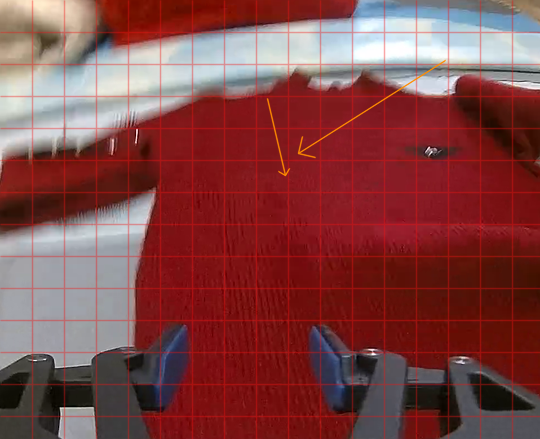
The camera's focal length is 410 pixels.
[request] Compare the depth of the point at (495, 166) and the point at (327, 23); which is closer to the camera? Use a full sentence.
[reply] Of the point at (495, 166) and the point at (327, 23), the lower depth value goes to the point at (495, 166).
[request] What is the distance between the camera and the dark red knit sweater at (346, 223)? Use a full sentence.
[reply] From where the picture was taken, the dark red knit sweater at (346, 223) is about 357 millimeters away.
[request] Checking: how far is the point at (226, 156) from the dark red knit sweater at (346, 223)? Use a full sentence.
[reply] The straight-line distance between the point at (226, 156) and the dark red knit sweater at (346, 223) is 168 millimeters.
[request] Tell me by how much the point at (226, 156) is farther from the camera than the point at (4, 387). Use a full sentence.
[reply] In this image, the point at (226, 156) is behind the point at (4, 387) by roughly 380 millimeters.
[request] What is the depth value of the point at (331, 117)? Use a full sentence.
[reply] From where the picture was taken, the point at (331, 117) is about 524 millimeters away.
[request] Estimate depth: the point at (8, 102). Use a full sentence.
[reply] Measured from the camera, the point at (8, 102) is 660 millimeters away.
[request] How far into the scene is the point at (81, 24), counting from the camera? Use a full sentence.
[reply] Measured from the camera, the point at (81, 24) is 746 millimeters away.
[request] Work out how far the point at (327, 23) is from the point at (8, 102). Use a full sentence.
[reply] In the real scene, the point at (327, 23) and the point at (8, 102) are separated by 697 millimeters, point to point.
